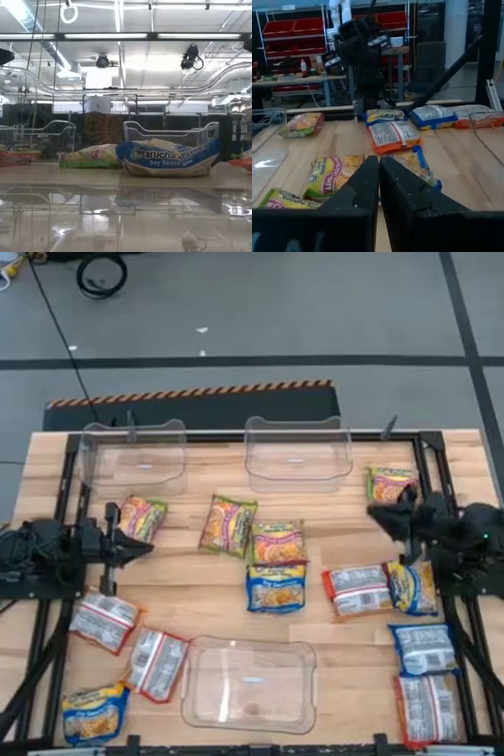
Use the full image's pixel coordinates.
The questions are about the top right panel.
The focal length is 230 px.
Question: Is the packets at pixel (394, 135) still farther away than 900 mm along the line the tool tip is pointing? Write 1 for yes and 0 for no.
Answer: 0

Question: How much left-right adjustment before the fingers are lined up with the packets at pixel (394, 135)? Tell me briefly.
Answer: About 67 mm to the right.

